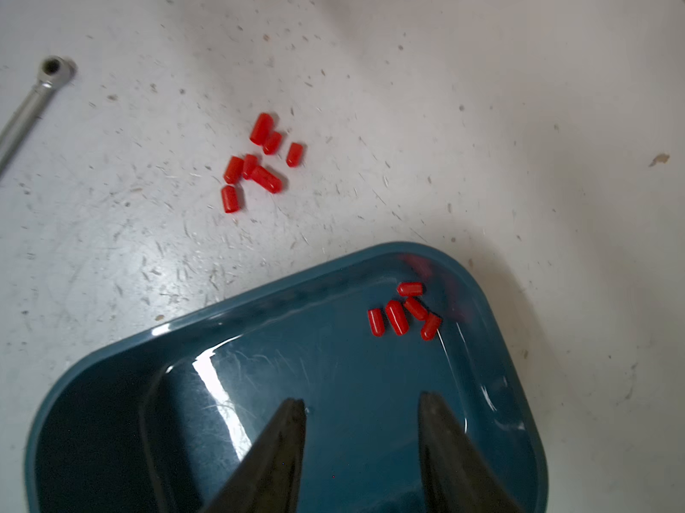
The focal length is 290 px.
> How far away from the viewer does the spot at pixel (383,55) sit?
approximately 23.7 cm
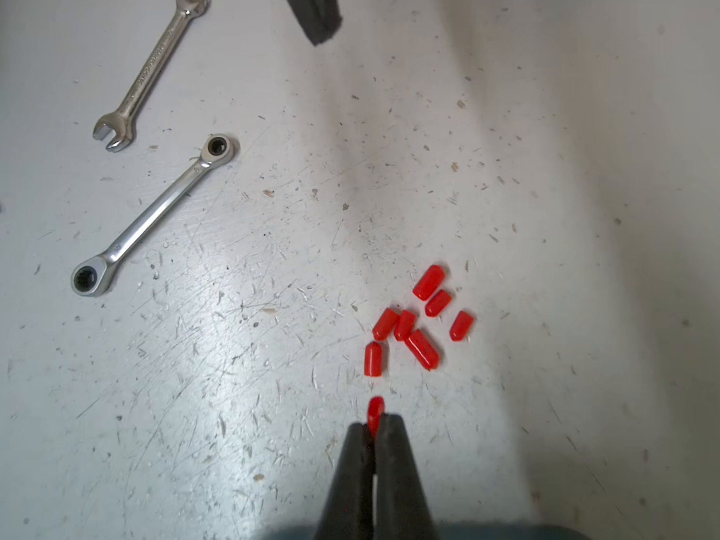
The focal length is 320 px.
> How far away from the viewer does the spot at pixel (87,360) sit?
approximately 21.2 cm
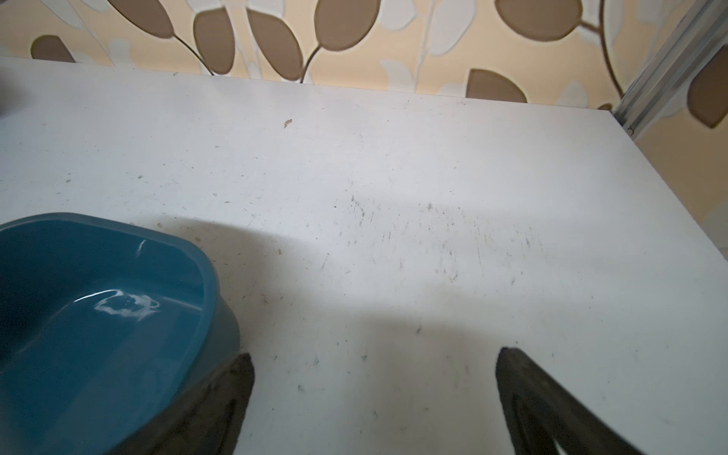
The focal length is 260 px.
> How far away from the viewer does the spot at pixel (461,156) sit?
approximately 30.4 cm
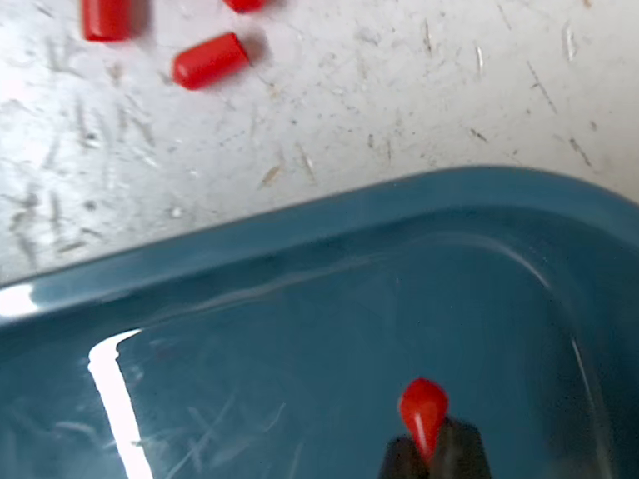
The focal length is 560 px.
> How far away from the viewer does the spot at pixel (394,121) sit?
approximately 14.7 cm
